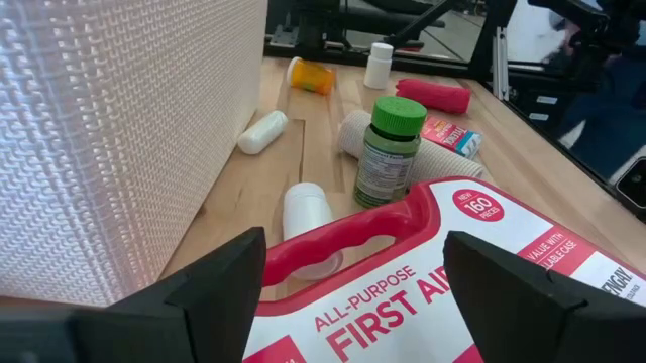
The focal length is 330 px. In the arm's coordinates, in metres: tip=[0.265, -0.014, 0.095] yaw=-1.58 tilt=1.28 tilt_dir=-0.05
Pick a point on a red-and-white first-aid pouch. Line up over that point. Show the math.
Red-and-white first-aid pouch: pixel (378, 314)
Going straight down, the gripper lands at: (336, 320)
Offset right in the picture ≈ 0.019 m
Offset up in the picture ≈ 0.004 m
Picture right, in the arm's axes = (cos(yaw), sin(yaw)) = (cos(-1.58), sin(-1.58)) = (-0.009, -1.000)
Picture up, in the arm's axes = (-sin(yaw), cos(yaw)) = (1.000, -0.009)
Move = offset right × picture right + offset up × picture up = 0.019 × (-0.009, -1.000) + 0.004 × (1.000, -0.009) = (0.004, -0.019) m
New position = tip + move = (0.265, -0.014) + (0.004, -0.019) = (0.269, -0.033) m
Length of the move = √(0.004² + (-0.019)²) = 0.019 m
Lined up before the move (within 0.02 m)? 0.019 < 0.02, so yes
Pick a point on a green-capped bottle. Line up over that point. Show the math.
Green-capped bottle: pixel (391, 140)
Going straight down, the gripper lands at: (336, 320)
Offset right in the picture ≈ 0.063 m
Offset up in the picture ≈ 0.207 m
Picture right, in the arm's axes = (cos(yaw), sin(yaw)) = (cos(-1.58), sin(-1.58)) = (-0.009, -1.000)
Picture up, in the arm's axes = (-sin(yaw), cos(yaw)) = (1.000, -0.009)
Move = offset right × picture right + offset up × picture up = 0.063 × (-0.009, -1.000) + 0.207 × (1.000, -0.009) = (0.206, -0.065) m
New position = tip + move = (0.265, -0.014) + (0.206, -0.065) = (0.471, -0.079) m
Length of the move = √(0.206² + (-0.065)²) = 0.216 m
Lined up before the move (within 0.02 m)? 0.216 ≥ 0.02, so no
